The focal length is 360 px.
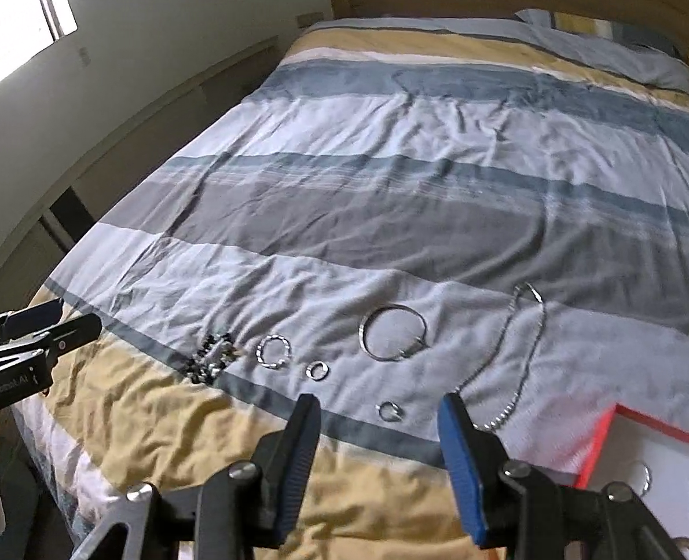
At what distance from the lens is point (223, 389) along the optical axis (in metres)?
0.368

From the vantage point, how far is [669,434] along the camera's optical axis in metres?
0.193

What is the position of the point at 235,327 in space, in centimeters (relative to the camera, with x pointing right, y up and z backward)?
(-13.4, -5.6, -42.0)

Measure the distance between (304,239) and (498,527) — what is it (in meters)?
0.463

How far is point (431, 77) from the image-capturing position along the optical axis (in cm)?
88.8

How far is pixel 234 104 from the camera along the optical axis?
172.0cm

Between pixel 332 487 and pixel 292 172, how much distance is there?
1.740 feet

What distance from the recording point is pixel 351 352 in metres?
0.366

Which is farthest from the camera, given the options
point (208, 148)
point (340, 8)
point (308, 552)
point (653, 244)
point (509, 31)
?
point (340, 8)

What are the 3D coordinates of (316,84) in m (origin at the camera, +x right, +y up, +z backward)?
(-0.102, 0.625, -1.013)

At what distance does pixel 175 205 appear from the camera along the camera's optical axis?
668mm

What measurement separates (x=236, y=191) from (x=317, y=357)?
1.322 feet

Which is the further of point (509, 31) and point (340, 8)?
point (340, 8)

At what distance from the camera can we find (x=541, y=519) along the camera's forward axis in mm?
53

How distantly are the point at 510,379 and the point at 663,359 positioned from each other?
18.4 cm

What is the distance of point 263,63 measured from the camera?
5.869 feet

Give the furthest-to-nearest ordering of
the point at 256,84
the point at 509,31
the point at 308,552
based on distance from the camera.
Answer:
the point at 256,84, the point at 509,31, the point at 308,552

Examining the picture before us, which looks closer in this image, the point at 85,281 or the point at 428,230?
the point at 428,230

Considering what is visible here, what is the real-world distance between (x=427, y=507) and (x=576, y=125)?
2.547 feet

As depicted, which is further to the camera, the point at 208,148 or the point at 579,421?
the point at 208,148

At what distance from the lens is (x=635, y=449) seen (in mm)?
216

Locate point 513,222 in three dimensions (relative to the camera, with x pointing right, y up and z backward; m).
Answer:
(0.225, 0.082, -0.438)

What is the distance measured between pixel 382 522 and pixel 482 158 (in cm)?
55.2
